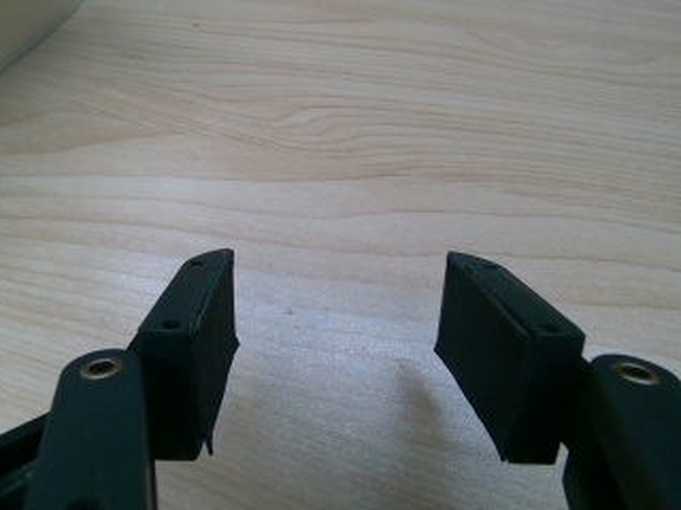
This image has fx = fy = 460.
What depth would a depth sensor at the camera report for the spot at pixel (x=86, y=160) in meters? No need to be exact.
around 0.16 m
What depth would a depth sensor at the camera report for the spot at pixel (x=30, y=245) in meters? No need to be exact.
around 0.14 m
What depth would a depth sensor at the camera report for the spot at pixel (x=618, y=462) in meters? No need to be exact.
around 0.06 m
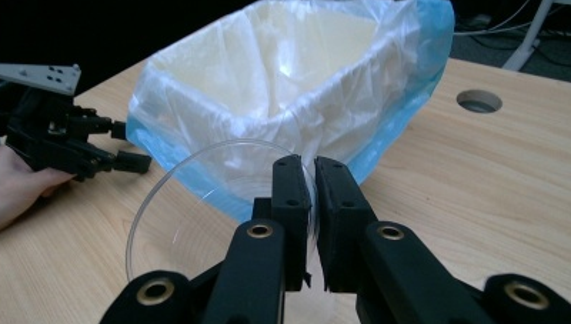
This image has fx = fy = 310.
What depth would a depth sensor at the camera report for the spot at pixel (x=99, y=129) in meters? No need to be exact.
around 0.38 m
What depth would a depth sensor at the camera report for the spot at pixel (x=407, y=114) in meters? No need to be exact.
around 0.25 m
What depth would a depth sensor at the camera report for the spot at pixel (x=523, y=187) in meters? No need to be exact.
around 0.29 m
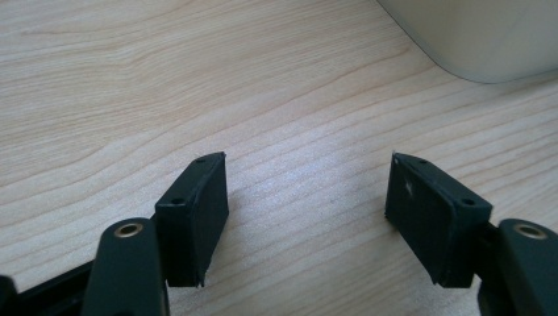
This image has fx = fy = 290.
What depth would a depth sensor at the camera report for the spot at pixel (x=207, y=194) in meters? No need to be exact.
around 0.08 m
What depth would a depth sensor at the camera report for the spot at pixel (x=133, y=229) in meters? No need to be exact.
around 0.07 m
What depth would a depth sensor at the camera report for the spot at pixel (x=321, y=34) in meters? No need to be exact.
around 0.19 m
